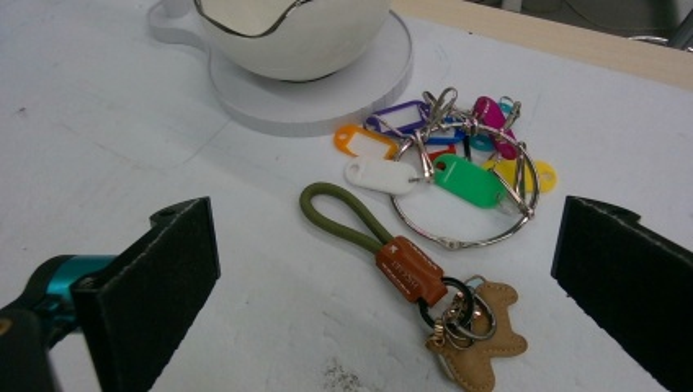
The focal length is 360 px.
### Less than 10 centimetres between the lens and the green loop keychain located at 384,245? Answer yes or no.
No

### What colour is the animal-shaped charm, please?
The animal-shaped charm is tan.

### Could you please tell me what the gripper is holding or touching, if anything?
Nothing; its jaws are empty.

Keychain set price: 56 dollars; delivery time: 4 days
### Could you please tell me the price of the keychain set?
The keychain set costs 56 dollars.

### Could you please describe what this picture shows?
Two dark gripper jaws are positioned over a white surface with a keychain that has a cord loop and a tan animal-shaped charm, a metal ring of colourful key tags, and a white bowl-like container on a round base.

